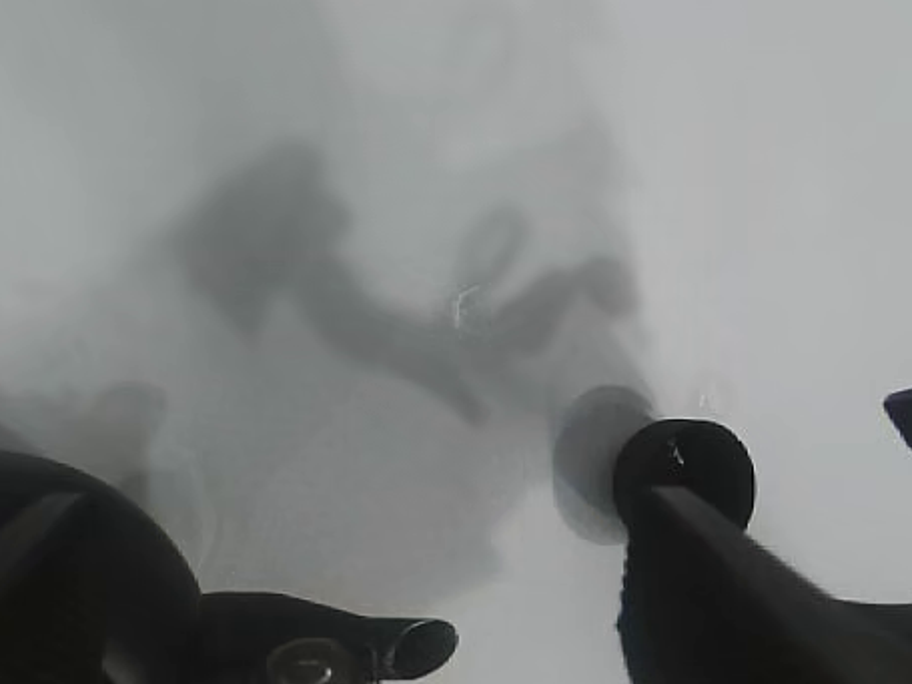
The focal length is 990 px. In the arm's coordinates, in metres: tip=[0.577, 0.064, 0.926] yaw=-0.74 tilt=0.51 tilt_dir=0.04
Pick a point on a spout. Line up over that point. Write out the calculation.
Spout: pixel (279, 652)
Where the gripper would land: (103, 393)
Gap right in the picture ≈ 0.035 m
Gap up in the picture ≈ -0.062 m
Picture right, in the arm's axes = (cos(yaw), sin(yaw)) = (cos(-0.74), sin(-0.74)) = (0.738, -0.674)
Picture up, in the arm's axes = (-sin(yaw), cos(yaw)) = (0.674, 0.738)
Move = gap right × picture right + gap up × picture up = 0.035 × (0.738, -0.674) + (-0.062) × (0.674, 0.738) = (-0.016, -0.069) m
Goal = tip + move = (0.577, 0.064) + (-0.016, -0.069) = (0.561, -0.005) m
Length of the move = √((-0.016)² + (-0.069)²) = 0.071 m
Already lined up (within 0.02 m)? 0.071 ≥ 0.02, so no
